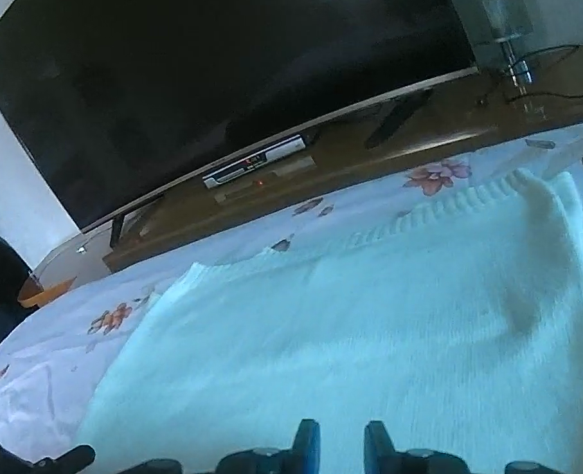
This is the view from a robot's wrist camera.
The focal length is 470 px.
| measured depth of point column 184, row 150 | 110.5 centimeters. |
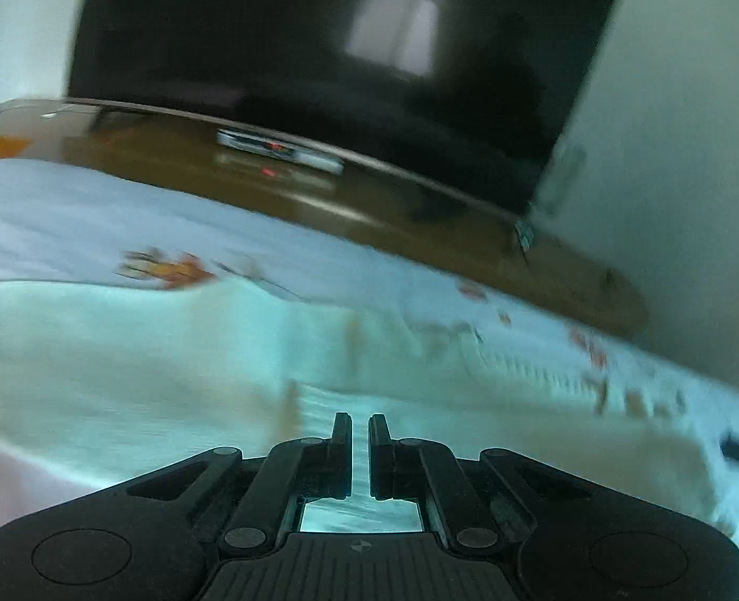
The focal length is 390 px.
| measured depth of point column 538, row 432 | 22.7 centimeters. |
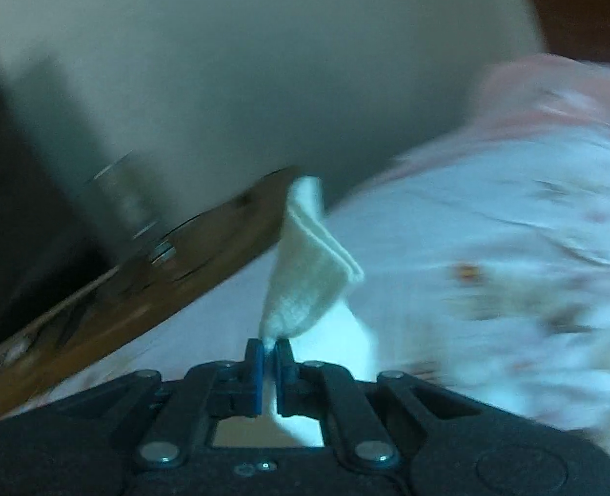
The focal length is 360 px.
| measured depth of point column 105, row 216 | 76.3 centimeters. |
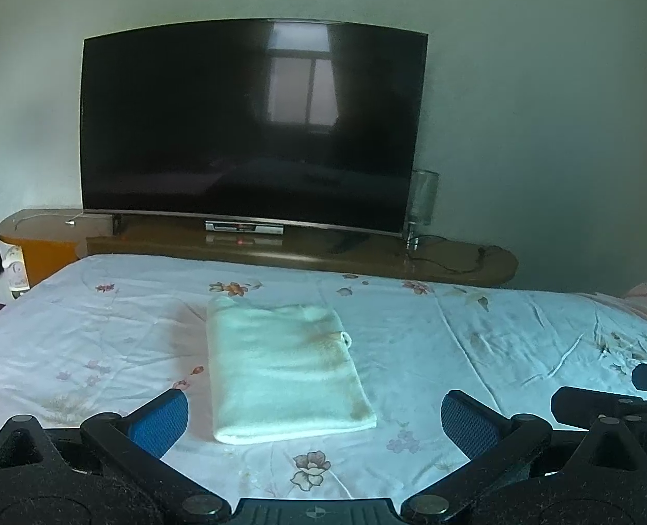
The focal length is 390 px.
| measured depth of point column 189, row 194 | 124.8 centimeters. |
